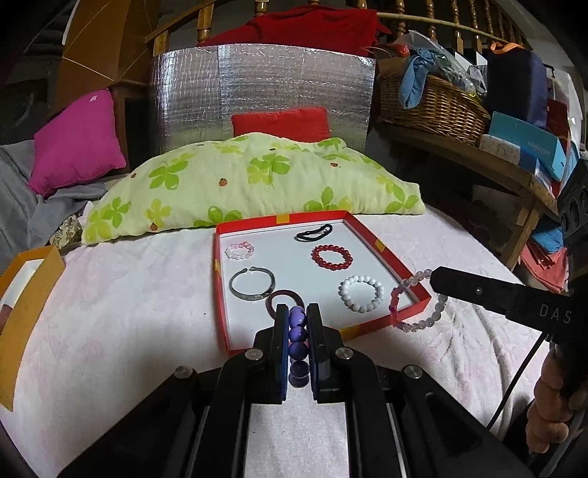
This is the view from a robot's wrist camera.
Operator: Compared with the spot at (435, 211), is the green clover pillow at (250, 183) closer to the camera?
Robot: yes
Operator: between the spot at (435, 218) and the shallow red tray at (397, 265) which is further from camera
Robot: the spot at (435, 218)
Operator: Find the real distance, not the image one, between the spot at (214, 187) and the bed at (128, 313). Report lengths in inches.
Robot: 11.3 in
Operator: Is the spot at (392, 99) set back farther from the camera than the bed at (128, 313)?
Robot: yes
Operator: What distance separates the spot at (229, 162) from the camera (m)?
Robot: 0.453 m
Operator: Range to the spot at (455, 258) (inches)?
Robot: 15.9 in
